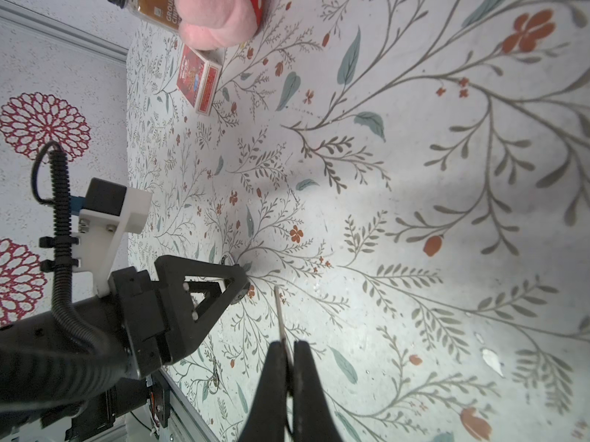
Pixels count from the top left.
the spot at (304, 65) depth value:
19.5 cm
the key at (280, 314) depth value:
21.4 cm
the spot at (298, 107) depth value:
20.0 cm
the spot at (284, 314) depth value:
21.7 cm
